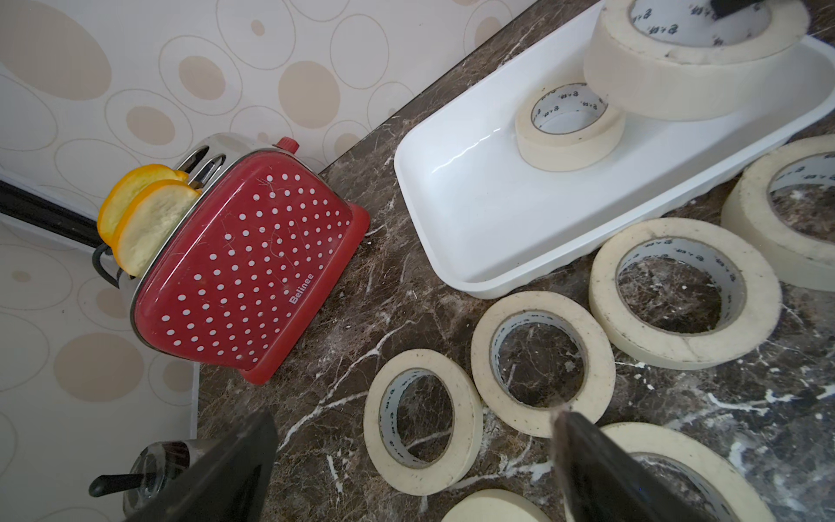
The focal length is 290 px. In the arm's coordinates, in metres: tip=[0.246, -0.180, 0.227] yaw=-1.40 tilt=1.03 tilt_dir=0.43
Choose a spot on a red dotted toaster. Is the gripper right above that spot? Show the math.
Red dotted toaster: pixel (233, 289)
Going straight down, the gripper lands at: (510, 432)
Gap right in the image ≈ -0.260 m
Gap up in the image ≈ 0.133 m
Image right, in the arm's axes = (cos(yaw), sin(yaw)) = (cos(-1.40), sin(-1.40)) = (0.170, -0.985)
Image up, in the arm's axes = (-sin(yaw), cos(yaw)) = (0.985, 0.170)
Move = gap right · image right + gap up · image up = -0.260 · (0.170, -0.985) + 0.133 · (0.985, 0.170) = (0.087, 0.279) m
New position = tip + move = (0.246, -0.180) + (0.087, 0.279) = (0.333, 0.099) m
Length of the move = √(0.087² + 0.279²) = 0.292 m
Lined up (within 0.02 m)? 0.292 ≥ 0.02, so no
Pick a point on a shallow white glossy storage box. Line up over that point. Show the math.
Shallow white glossy storage box: pixel (509, 220)
Going straight down, the gripper lands at: (510, 432)
Gap right in the image ≈ 0.035 m
Gap up in the image ≈ 0.213 m
Image right, in the arm's axes = (cos(yaw), sin(yaw)) = (cos(-1.40), sin(-1.40)) = (0.170, -0.985)
Image up, in the arm's axes = (-sin(yaw), cos(yaw)) = (0.985, 0.170)
Move = gap right · image right + gap up · image up = 0.035 · (0.170, -0.985) + 0.213 · (0.985, 0.170) = (0.216, 0.002) m
New position = tip + move = (0.246, -0.180) + (0.216, 0.002) = (0.462, -0.178) m
Length of the move = √(0.216² + 0.002²) = 0.216 m
Lined up already (within 0.02 m)? 0.216 ≥ 0.02, so no
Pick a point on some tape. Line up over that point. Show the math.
Tape: pixel (415, 477)
Going straight down, the gripper lands at: (510, 432)
Gap right in the image ≈ -0.080 m
Gap up in the image ≈ -0.031 m
Image right, in the arm's axes = (cos(yaw), sin(yaw)) = (cos(-1.40), sin(-1.40)) = (0.170, -0.985)
Image up, in the arm's axes = (-sin(yaw), cos(yaw)) = (0.985, 0.170)
Move = gap right · image right + gap up · image up = -0.080 · (0.170, -0.985) + (-0.031) · (0.985, 0.170) = (-0.044, 0.074) m
New position = tip + move = (0.246, -0.180) + (-0.044, 0.074) = (0.202, -0.106) m
Length of the move = √((-0.044)² + 0.074²) = 0.086 m
Lined up already (within 0.02 m)? 0.086 ≥ 0.02, so no
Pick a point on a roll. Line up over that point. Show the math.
Roll: pixel (691, 242)
Going straight down, the gripper lands at: (510, 432)
Gap right in the image ≈ 0.173 m
Gap up in the image ≈ 0.128 m
Image right, in the arm's axes = (cos(yaw), sin(yaw)) = (cos(-1.40), sin(-1.40)) = (0.170, -0.985)
Image up, in the arm's axes = (-sin(yaw), cos(yaw)) = (0.985, 0.170)
Move = gap right · image right + gap up · image up = 0.173 · (0.170, -0.985) + 0.128 · (0.985, 0.170) = (0.155, -0.149) m
New position = tip + move = (0.246, -0.180) + (0.155, -0.149) = (0.401, -0.329) m
Length of the move = √(0.155² + (-0.149)²) = 0.215 m
Lined up already (within 0.02 m)? 0.215 ≥ 0.02, so no
